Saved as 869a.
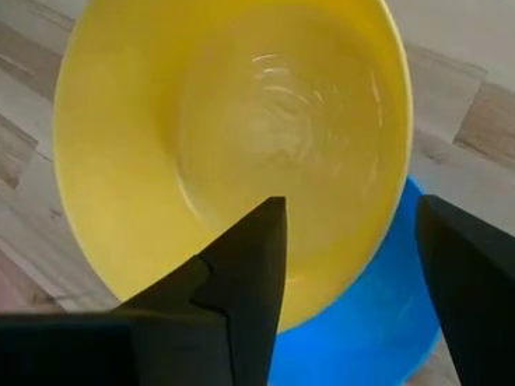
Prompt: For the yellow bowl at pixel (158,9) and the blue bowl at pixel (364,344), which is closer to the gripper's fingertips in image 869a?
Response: yellow bowl

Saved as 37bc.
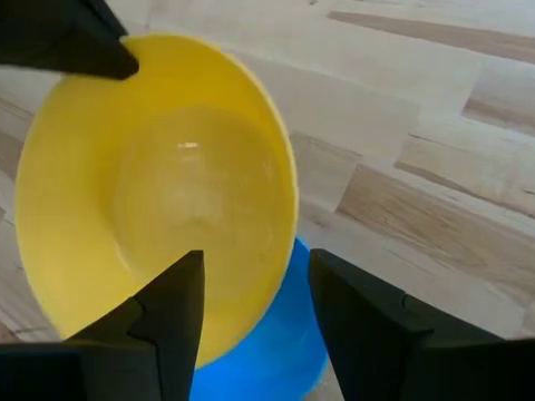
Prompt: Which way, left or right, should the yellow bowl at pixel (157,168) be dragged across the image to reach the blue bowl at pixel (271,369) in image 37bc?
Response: right

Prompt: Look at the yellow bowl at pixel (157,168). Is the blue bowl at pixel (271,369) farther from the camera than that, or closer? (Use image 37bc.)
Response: farther

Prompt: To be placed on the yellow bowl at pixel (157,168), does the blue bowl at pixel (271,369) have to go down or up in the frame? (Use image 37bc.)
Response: up

